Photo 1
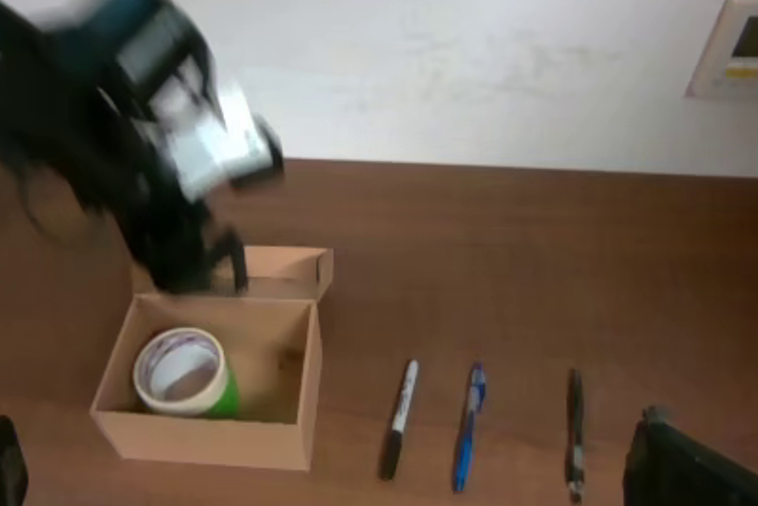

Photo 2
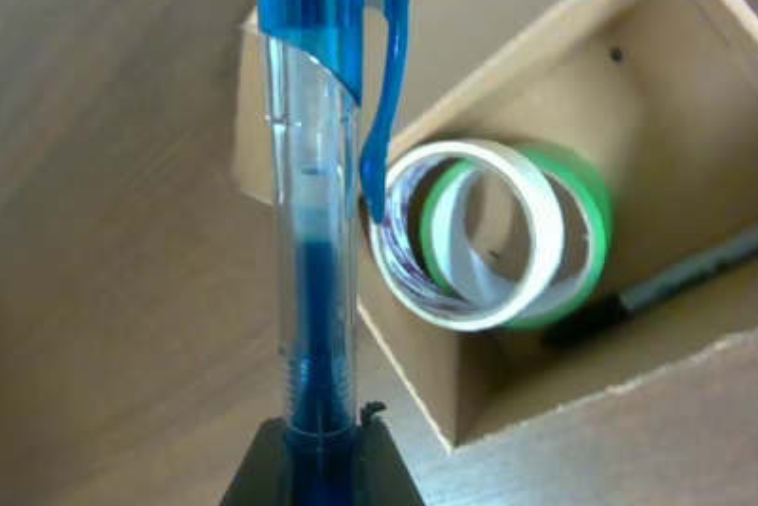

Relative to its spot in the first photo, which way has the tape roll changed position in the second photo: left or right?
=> right
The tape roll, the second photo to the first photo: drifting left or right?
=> left
